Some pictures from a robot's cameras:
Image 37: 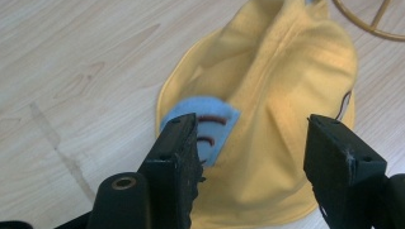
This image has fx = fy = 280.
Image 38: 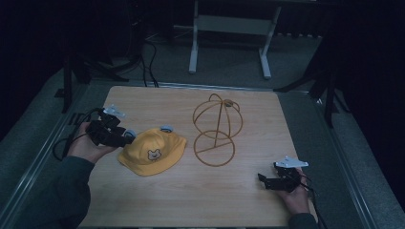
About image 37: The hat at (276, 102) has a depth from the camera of 0.17 m.
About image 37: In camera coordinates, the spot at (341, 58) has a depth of 0.17 m.
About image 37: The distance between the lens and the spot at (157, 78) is 0.29 m.
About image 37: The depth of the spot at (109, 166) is 0.27 m.
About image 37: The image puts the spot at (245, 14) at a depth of 0.21 m.
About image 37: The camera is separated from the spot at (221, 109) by 0.15 m.
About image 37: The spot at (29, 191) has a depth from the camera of 0.26 m.
